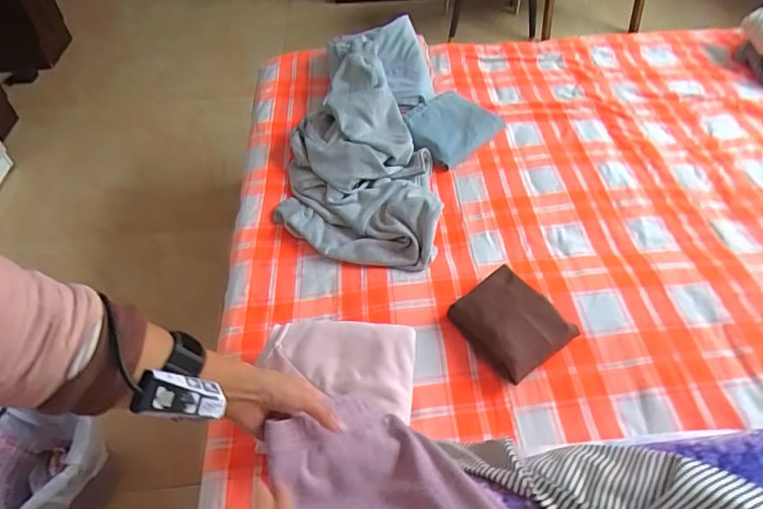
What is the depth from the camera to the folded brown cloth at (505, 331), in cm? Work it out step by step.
Edge pixels: (479, 282), (544, 362)
Physical size parallel to the image plane ≈ 17.5 cm
Size in pixels = √((544 − 479)² + (362 − 282)²) = 103 px
Focal length ≈ 500 px
Distance from the camera = focal length × physical size ÷ size in pixels = 500 × 17.5 ÷ 103 = 85.0 cm
